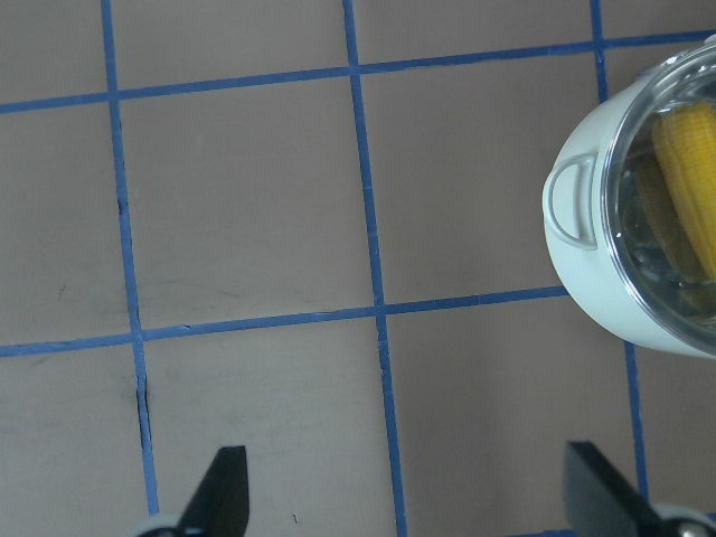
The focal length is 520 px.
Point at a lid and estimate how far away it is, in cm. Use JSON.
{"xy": [657, 195], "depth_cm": 45.0}
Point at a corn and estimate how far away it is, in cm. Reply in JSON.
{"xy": [682, 134], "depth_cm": 41.7}
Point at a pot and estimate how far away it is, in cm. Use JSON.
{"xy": [630, 273], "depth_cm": 37.0}
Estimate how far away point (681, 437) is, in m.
0.503
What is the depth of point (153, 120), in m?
0.508
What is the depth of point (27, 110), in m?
0.508
